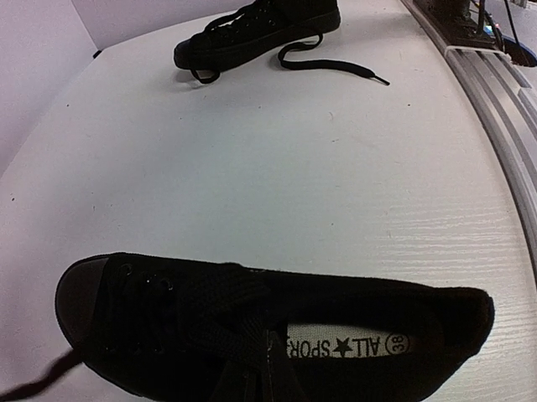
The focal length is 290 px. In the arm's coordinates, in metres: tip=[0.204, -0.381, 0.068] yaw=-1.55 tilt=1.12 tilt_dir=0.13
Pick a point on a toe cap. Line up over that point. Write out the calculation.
Toe cap: at (79, 284)
Going straight down, the gripper lands at: (288, 357)
Gap right in the image ≈ -0.126 m
Gap up in the image ≈ 0.032 m
Image right, in the arm's axes = (cos(yaw), sin(yaw)) = (cos(-1.55), sin(-1.55)) = (0.021, -1.000)
Image up, in the arm's axes = (-sin(yaw), cos(yaw)) = (1.000, 0.021)
Move = gap right × image right + gap up × image up = -0.126 × (0.021, -1.000) + 0.032 × (1.000, 0.021) = (0.029, 0.127) m
Target = tip + move = (0.204, -0.381) + (0.029, 0.127) = (0.233, -0.254) m
Length of the move = √(0.029² + 0.127²) = 0.130 m
Lined up already (within 0.02 m)? 0.130 ≥ 0.02, so no
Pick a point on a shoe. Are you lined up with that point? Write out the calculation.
Shoe: at (172, 330)
Going straight down, the gripper lands at: (288, 357)
Gap right in the image ≈ -0.049 m
Gap up in the image ≈ 0.007 m
Image right, in the arm's axes = (cos(yaw), sin(yaw)) = (cos(-1.55), sin(-1.55)) = (0.021, -1.000)
Image up, in the arm's axes = (-sin(yaw), cos(yaw)) = (1.000, 0.021)
Move = gap right × image right + gap up × image up = -0.049 × (0.021, -1.000) + 0.007 × (1.000, 0.021) = (0.006, 0.049) m
Target = tip + move = (0.204, -0.381) + (0.006, 0.049) = (0.210, -0.332) m
Length of the move = √(0.006² + 0.049²) = 0.049 m
Lined up (within 0.02 m)? 0.049 ≥ 0.02, so no
